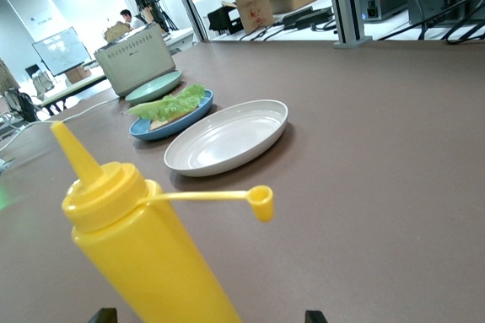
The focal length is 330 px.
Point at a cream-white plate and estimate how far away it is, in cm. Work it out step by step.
Position in the image: (234, 135)
Edges: (170, 167), (287, 109)
Span in the image = √((287 − 170)² + (167 − 109)²) = 131 px
Physical span ≈ 19.0 cm
Depth = focal length × physical span / span in the image = 330 × 19.0 / 131 = 47.9 cm
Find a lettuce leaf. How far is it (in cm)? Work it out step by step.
Position in the image: (167, 109)
Edges: (140, 117), (203, 94)
Span in the image = √((203 − 140)² + (117 − 94)²) = 67 px
Physical span ≈ 14.6 cm
Depth = focal length × physical span / span in the image = 330 × 14.6 / 67 = 71.9 cm
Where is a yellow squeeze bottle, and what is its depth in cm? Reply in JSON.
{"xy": [129, 231], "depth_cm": 14.1}
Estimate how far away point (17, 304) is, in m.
0.373
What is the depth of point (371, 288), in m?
0.226
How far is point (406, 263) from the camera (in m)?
0.231
